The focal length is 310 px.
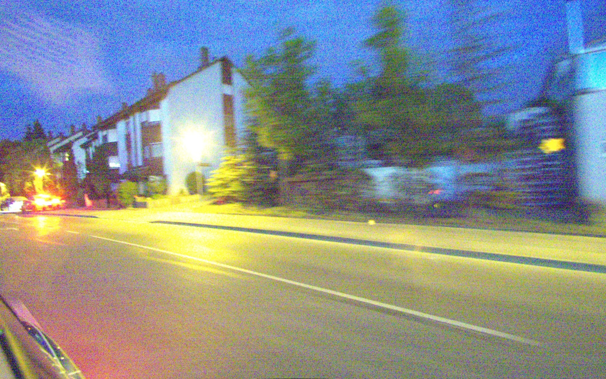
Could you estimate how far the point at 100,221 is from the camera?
1820 centimetres

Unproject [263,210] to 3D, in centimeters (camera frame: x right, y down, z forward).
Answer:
(-167, 104, 1502)

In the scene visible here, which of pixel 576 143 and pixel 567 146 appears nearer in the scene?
pixel 576 143

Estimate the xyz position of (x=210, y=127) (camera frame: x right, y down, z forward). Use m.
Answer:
(-7.51, -5.08, 26.99)

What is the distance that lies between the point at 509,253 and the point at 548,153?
557 inches

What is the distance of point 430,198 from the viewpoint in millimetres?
10209

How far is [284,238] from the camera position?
32.3ft

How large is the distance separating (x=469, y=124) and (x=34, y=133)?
10000cm

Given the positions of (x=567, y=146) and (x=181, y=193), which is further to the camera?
(x=181, y=193)

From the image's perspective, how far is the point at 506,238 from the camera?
758 centimetres

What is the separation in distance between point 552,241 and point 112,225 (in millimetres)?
17316

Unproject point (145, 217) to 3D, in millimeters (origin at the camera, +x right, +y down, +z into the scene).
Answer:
(-9037, 1679, 18625)

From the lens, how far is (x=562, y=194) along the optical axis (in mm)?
15571

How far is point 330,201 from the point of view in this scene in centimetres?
1323

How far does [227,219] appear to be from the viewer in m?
14.4

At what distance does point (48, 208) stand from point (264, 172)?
23.3 metres

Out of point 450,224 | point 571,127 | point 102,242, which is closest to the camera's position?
point 450,224

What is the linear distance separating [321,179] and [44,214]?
26.3 metres

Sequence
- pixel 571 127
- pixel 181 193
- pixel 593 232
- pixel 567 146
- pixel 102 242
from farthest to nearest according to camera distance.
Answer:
pixel 181 193
pixel 567 146
pixel 571 127
pixel 102 242
pixel 593 232

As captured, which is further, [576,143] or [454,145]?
[576,143]

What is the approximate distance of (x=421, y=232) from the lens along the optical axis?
8.71m

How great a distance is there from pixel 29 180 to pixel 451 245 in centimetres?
5756

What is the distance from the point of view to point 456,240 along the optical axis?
296 inches
